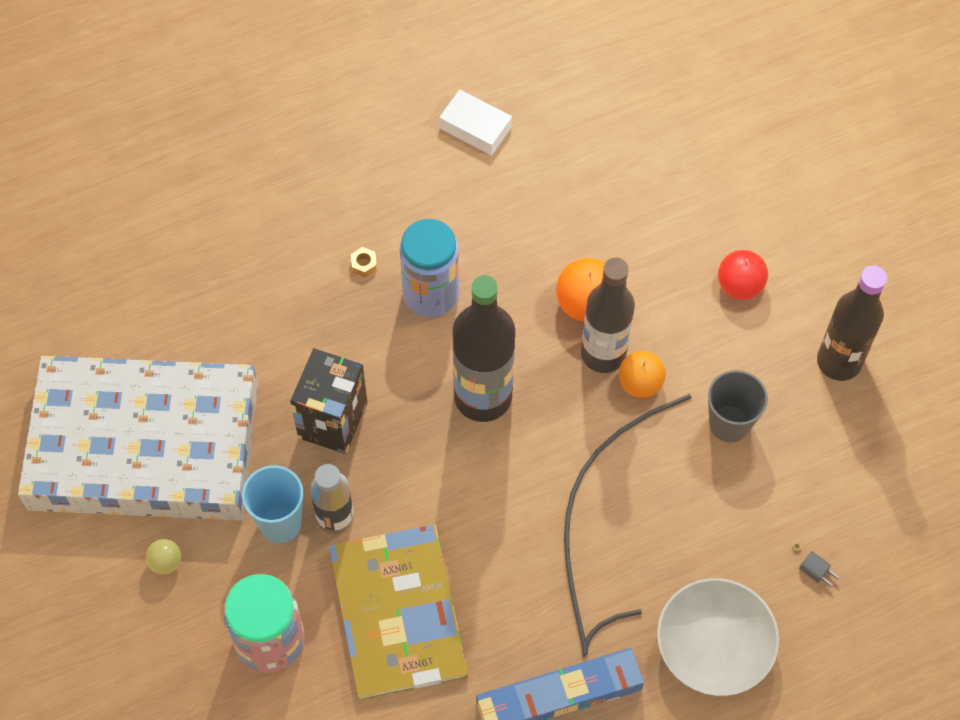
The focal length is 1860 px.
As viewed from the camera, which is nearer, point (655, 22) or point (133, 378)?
point (133, 378)

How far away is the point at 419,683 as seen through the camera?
2224 millimetres

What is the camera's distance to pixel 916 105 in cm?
259.9

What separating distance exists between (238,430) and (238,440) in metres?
0.01

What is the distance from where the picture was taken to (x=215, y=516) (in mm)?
2320

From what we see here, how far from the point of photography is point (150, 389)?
234.5 cm

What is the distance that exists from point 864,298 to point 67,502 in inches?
39.62

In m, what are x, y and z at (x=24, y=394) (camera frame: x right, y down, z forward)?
(-0.588, 0.045, 2.403)

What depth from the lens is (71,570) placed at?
7.548ft

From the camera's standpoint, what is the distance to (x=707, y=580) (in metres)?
2.26

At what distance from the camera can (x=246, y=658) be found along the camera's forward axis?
220.6cm

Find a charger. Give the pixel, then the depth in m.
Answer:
(816,568), 2.285 m

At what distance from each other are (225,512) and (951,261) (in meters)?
1.02

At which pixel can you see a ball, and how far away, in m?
(163, 556), 2.265 m

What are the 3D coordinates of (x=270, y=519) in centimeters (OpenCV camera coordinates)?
(-26.2, 19.9, 232.6)

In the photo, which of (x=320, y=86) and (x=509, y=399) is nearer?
(x=509, y=399)

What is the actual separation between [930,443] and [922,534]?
125mm

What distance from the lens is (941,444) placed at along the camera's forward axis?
2.38 metres

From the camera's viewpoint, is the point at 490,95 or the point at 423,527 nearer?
the point at 423,527
